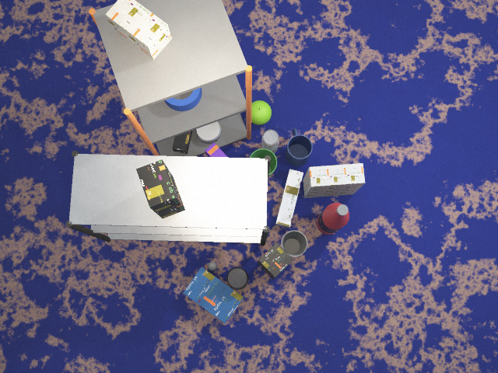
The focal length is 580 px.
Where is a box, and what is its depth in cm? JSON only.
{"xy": [333, 180], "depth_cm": 170.0}
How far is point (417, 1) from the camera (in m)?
2.022
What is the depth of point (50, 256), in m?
1.859
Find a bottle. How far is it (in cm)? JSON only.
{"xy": [333, 218], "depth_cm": 165.5}
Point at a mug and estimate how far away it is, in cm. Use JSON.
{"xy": [298, 149], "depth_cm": 192.0}
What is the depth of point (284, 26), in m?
2.006
